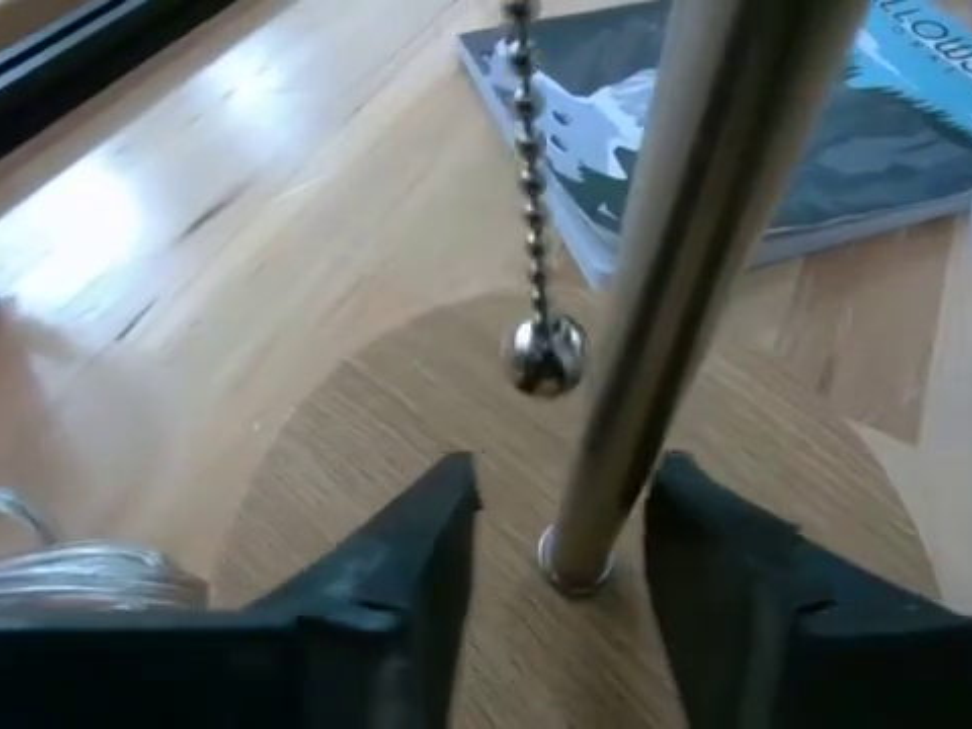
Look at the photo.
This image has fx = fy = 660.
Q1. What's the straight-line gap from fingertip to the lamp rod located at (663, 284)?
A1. ~54 mm

